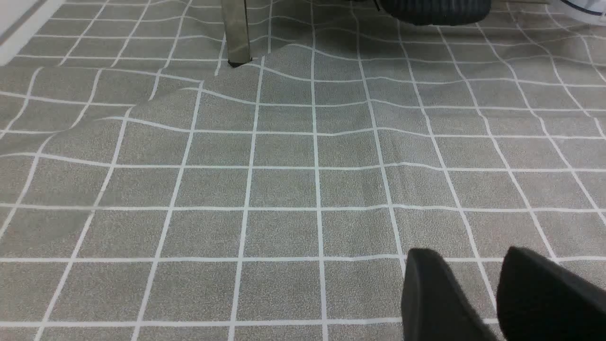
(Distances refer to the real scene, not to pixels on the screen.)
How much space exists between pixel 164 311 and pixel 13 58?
32.6 centimetres

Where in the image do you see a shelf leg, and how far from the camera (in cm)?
(235,32), 37.9 cm

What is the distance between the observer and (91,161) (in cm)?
30.5

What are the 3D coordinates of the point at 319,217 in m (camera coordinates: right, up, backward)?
(0.010, -0.027, -0.277)

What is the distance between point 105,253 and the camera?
25.2cm

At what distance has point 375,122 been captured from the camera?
1.141 feet

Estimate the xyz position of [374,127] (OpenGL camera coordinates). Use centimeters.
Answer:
(5.6, 3.9, -34.4)

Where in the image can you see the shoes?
[436, 11]

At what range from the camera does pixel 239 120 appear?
34.4cm

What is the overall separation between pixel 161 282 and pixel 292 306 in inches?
2.96

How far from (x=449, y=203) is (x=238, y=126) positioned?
16.8 centimetres

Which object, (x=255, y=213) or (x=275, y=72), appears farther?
(x=275, y=72)

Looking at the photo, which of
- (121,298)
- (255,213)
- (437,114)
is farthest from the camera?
(437,114)

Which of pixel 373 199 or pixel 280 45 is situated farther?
pixel 280 45

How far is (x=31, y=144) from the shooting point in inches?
12.35

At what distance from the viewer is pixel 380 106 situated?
36.4 cm

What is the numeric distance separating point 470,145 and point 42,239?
0.301 meters

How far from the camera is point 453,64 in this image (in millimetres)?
418

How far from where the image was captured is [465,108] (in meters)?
0.368
